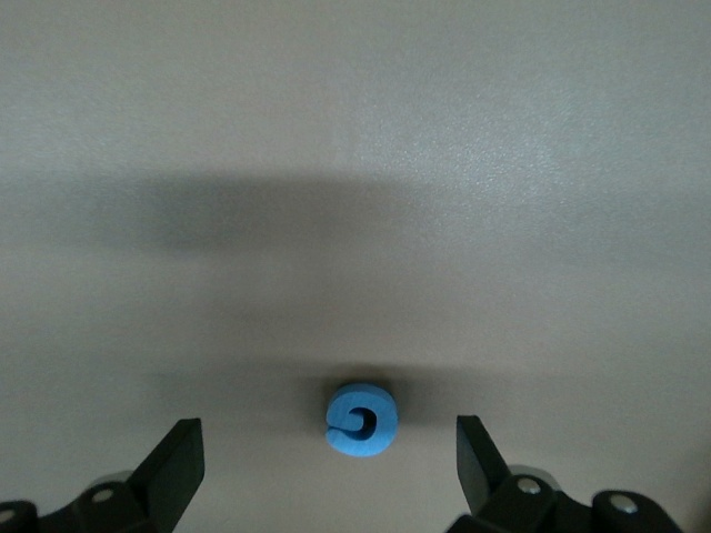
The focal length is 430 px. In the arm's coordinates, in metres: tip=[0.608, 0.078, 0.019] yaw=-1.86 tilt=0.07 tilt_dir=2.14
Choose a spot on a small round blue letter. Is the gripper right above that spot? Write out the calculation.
Small round blue letter: pixel (363, 419)
Spot straight below the gripper: (332, 409)
Error right in the image ≈ 0.013 m
Error up in the image ≈ -0.005 m
Image right, in the arm's axes = (cos(yaw), sin(yaw)) = (cos(-1.86), sin(-1.86)) = (-0.285, -0.958)
Image up, in the arm's axes = (-sin(yaw), cos(yaw)) = (0.958, -0.285)
Move = error right · image right + error up · image up = 0.013 · (-0.285, -0.958) + (-0.005) · (0.958, -0.285) = (-0.008, -0.011) m
Goal = tip + move = (0.608, 0.078) + (-0.008, -0.011) = (0.600, 0.067) m
Length of the move = √((-0.008)² + (-0.011)²) = 0.014 m
Lined up (within 0.02 m)? 0.014 < 0.02, so yes
